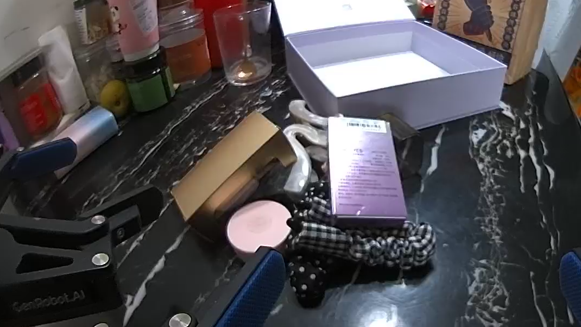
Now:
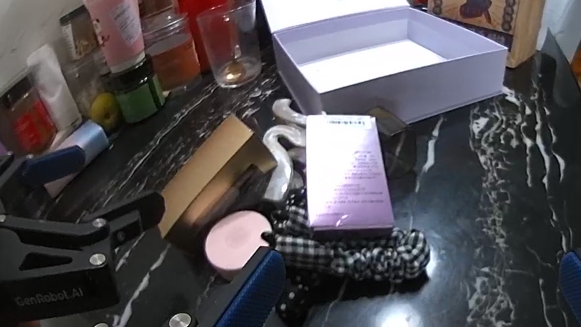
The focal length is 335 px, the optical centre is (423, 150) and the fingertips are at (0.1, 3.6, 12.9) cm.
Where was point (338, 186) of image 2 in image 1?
[358, 181]
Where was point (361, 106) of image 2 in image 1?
[373, 111]
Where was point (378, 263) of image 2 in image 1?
[391, 250]
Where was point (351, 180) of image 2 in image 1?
[368, 176]
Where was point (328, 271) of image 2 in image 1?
[346, 256]
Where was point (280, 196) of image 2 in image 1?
[300, 189]
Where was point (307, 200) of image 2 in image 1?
[329, 192]
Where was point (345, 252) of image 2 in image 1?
[363, 239]
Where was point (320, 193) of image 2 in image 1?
[342, 185]
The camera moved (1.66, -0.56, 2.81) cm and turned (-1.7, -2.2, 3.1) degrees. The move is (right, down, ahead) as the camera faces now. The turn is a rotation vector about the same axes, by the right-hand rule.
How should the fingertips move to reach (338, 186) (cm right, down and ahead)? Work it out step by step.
Same point in image 1: (358, 181)
Lens distortion: small
With the camera's turn undone = (358, 181) rotated by (1.7, 2.2, -3.1) degrees = (373, 174)
Parallax in x = 373 - 338 = 35 px
Pixels from centre = 373 - 423 = -50 px
Depth = (focal length * move right - pixels from centre * move ahead) / parallax = (335 * 1.66 - (-50) * 2.81) / 35 = (556.1 - (-140.5)) / 35 = 696.6 / 35 = 19.9 cm
Right of the camera ~ -5.2 cm
Down from the camera ~ 2.2 cm
Offset = (right, down, depth) - fingertips = (-5.2, 2.2, 19.9) - (0.1, 3.6, 12.9) = (-5.3, -1.4, 7.0) cm
Between the fingers? no
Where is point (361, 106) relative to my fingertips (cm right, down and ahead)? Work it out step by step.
Same point in image 1: (373, 111)
Lens distortion: small
With the camera's turn undone = (373, 111) rotated by (1.7, 2.2, -3.1) degrees = (384, 104)
Parallax in x = 384 - 361 = 23 px
Pixels from centre = 384 - 423 = -39 px
Depth = (focal length * move right - pixels from centre * move ahead) / parallax = (335 * 1.66 - (-39) * 2.81) / 23 = (556.1 - (-109.59)) / 23 = 665.69 / 23 = 28.9 cm
Right of the camera = (x - centre x) * depth / focal length = (361 - 423) * 28.9 / 335 = -5.3 cm
Down from the camera = (y - centre y) * depth / focal length = (106 - 150) * 28.9 / 335 = -3.8 cm
Offset = (right, down, depth) - fingertips = (-5.3, -3.8, 28.9) - (0.1, 3.6, 12.9) = (-5.4, -7.4, 16.0) cm
Between the fingers? no
